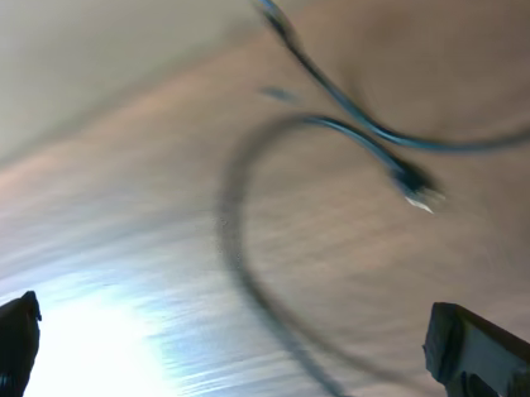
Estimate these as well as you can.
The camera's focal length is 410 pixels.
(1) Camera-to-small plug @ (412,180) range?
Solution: Estimated at 9.0 inches.
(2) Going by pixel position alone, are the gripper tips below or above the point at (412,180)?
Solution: The gripper tips appear below the point at (412,180) in the image.
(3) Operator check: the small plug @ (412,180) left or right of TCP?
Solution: Going by the photo, right.
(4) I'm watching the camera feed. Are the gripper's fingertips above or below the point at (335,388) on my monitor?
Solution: The gripper's fingertips appear above the point at (335,388) in the picture.
